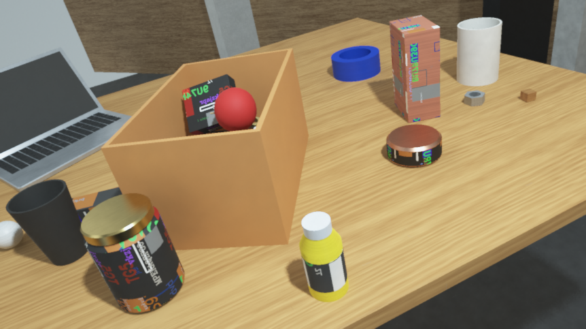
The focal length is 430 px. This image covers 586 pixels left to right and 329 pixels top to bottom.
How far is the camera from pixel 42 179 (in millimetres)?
856

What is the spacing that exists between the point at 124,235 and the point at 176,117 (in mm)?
299

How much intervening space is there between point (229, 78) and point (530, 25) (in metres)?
1.909

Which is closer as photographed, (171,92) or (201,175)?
(201,175)

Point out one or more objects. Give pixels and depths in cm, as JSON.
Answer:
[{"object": "box", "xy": [416, 67], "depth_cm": 73.5}, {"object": "ball", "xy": [10, 234], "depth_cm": 65.8}, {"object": "cup", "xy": [50, 220], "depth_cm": 57.2}, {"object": "nut", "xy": [474, 98], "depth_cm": 79.0}]

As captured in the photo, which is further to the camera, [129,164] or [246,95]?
[246,95]

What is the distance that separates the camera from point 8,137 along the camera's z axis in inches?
38.83

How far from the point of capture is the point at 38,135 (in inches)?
40.29

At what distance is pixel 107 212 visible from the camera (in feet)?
1.595

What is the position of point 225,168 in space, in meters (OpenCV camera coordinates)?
(-0.081, 0.004, 0.514)

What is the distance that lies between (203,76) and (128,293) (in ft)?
1.369

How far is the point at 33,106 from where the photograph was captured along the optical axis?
103.1 cm

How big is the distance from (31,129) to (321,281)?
0.880m

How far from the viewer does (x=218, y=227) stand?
0.567 m

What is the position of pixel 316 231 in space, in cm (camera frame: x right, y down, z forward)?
(2.3, 6.7, 43.3)

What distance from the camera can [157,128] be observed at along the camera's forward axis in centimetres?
64.5

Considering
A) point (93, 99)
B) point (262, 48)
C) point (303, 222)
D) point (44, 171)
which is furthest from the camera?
point (262, 48)

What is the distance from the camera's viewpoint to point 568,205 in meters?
0.535
